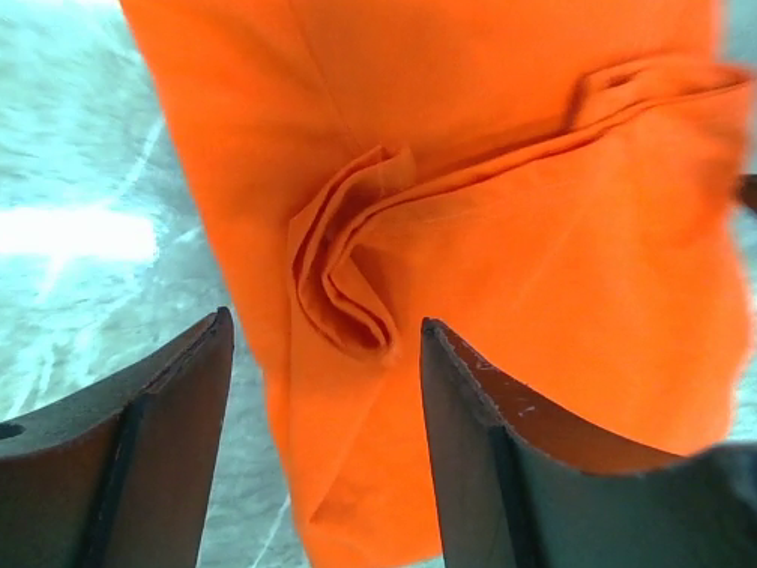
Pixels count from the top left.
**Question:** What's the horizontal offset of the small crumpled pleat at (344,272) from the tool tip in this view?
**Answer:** Looks like 4 millimetres right.

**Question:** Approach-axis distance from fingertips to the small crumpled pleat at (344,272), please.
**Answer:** Around 51 millimetres to go.

